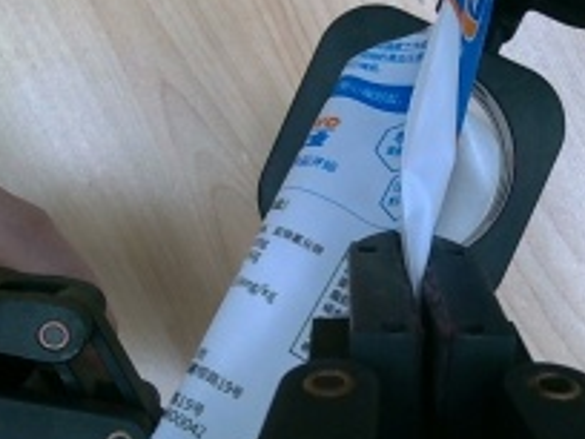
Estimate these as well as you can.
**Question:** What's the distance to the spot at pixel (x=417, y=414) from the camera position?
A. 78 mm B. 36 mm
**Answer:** A.

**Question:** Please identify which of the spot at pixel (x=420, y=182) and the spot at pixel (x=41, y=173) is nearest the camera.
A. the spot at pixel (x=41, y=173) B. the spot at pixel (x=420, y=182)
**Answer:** B.

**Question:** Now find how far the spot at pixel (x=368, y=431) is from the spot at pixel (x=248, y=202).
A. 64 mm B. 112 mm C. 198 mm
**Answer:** C.

